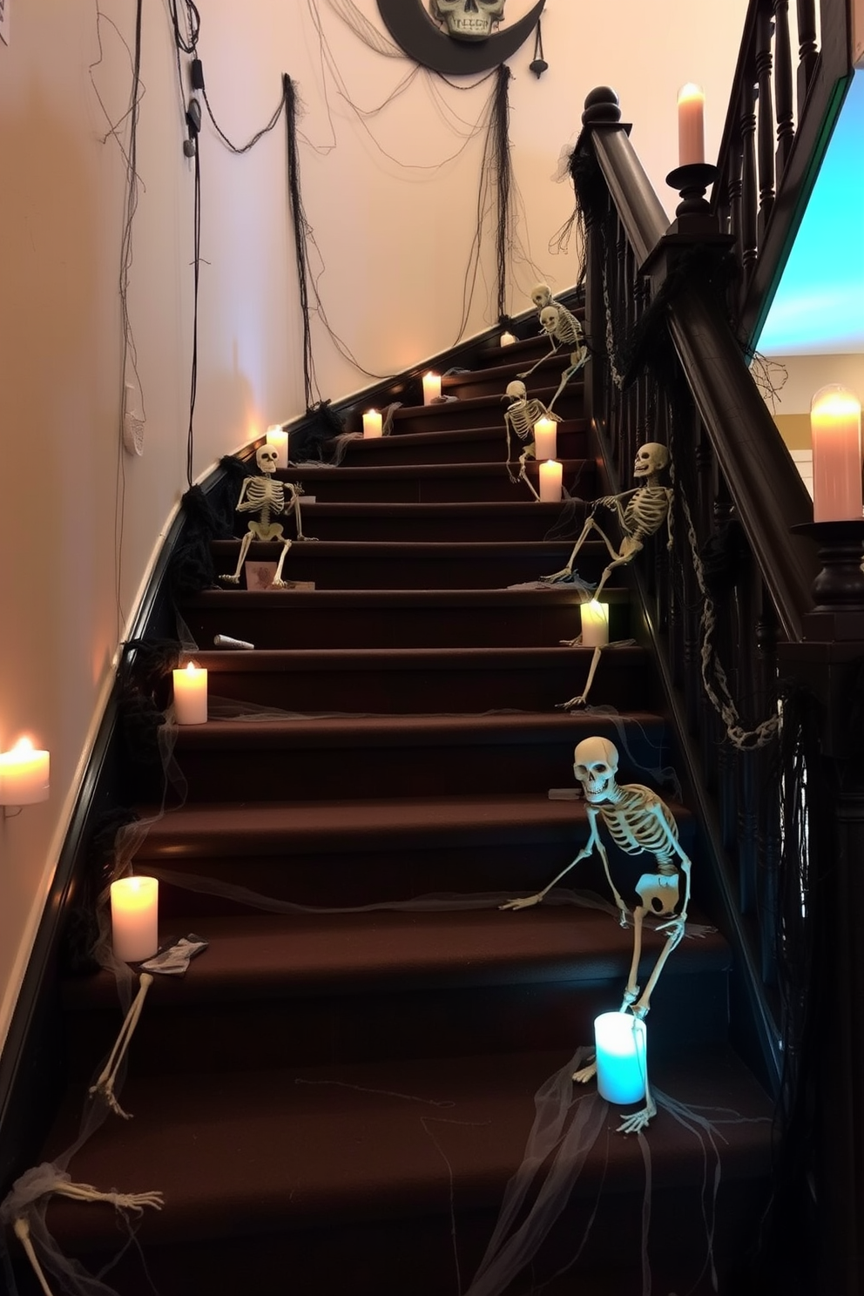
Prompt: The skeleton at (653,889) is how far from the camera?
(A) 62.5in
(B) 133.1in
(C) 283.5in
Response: A

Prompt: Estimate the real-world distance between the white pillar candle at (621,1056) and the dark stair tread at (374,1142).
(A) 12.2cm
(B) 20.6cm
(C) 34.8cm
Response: C

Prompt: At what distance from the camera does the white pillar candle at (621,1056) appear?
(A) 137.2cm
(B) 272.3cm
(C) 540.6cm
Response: A

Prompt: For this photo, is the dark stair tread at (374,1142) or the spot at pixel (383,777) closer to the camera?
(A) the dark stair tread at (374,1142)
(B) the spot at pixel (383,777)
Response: A

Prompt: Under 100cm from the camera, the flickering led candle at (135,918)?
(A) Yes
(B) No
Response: B

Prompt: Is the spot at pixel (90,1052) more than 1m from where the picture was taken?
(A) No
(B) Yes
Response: B

